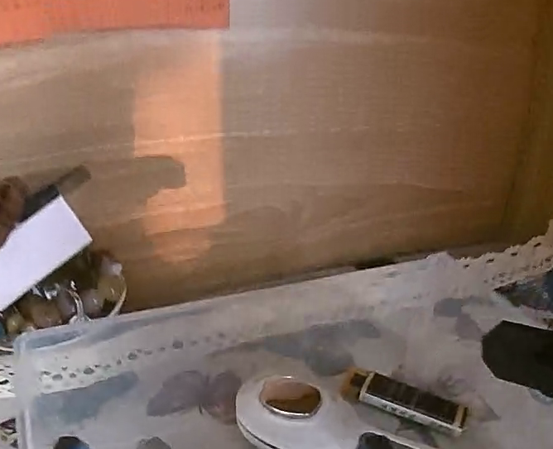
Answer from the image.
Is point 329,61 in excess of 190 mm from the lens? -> yes
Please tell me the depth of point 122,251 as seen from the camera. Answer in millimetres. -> Looks like 366 mm.
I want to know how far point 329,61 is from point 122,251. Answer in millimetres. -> About 213 mm, straight-line.
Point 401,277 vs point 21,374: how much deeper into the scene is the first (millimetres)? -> Point 401,277 sits 212 mm further back.
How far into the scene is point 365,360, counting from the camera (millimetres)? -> Approximately 321 mm.
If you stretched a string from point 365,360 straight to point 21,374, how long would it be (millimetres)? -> approx 215 mm
